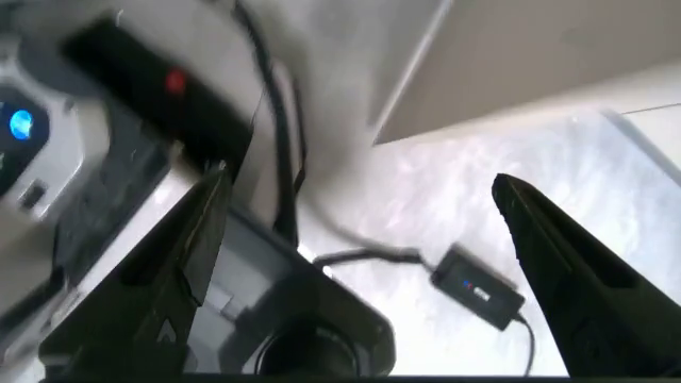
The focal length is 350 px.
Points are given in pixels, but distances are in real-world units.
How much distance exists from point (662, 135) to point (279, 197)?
767 mm

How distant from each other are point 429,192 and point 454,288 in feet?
0.762

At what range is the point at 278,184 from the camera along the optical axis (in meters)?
0.563

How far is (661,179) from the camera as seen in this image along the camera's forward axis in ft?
2.973

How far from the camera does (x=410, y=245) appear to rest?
830mm

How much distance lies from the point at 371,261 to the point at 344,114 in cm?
34.5

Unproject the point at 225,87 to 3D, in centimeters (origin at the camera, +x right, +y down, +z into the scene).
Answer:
(-16.7, -15.2, 51.7)

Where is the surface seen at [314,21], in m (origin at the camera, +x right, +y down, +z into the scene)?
(-0.052, -0.369, 0.764)

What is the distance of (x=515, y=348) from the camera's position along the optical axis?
34.42 inches

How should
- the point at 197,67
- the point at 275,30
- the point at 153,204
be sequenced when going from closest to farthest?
the point at 153,204 → the point at 197,67 → the point at 275,30

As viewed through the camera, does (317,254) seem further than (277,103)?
Yes

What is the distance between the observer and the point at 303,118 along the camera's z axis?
77.8 cm

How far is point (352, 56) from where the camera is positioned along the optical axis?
774mm

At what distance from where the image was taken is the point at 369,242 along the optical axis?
0.822m

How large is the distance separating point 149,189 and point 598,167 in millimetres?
1010

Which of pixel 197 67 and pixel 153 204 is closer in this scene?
pixel 153 204

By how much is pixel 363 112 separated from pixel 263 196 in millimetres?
341

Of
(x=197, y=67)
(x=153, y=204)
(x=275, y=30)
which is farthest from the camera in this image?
(x=275, y=30)

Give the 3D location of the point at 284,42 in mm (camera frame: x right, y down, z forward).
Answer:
(-117, -324, 763)

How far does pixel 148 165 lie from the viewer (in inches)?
12.51

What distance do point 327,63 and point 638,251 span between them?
3.091ft

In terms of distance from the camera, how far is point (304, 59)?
768mm

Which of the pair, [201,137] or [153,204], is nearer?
[153,204]
